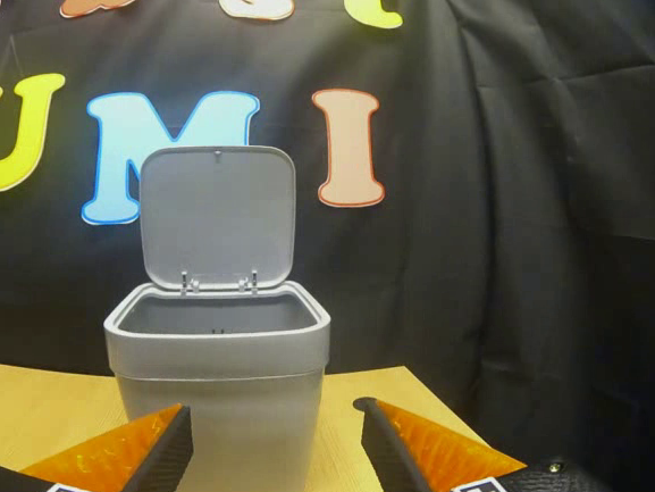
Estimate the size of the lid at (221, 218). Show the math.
Actual size ≈ 19.3 cm
Opposite edges: (140, 218), (294, 218)
Size in pixels = 294 - 140 = 154 px
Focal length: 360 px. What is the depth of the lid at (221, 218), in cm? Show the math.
Distance from the camera = focal length × actual size / size in pixels = 360 × 19.3 / 154 = 45.1 cm
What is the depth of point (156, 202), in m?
0.418
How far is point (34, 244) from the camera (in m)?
0.589
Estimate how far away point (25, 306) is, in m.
0.593
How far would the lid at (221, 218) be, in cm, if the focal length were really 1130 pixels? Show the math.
Distance from the camera = focal length × actual size / size in pixels = 1130 × 19.3 / 154 = 141.6 cm
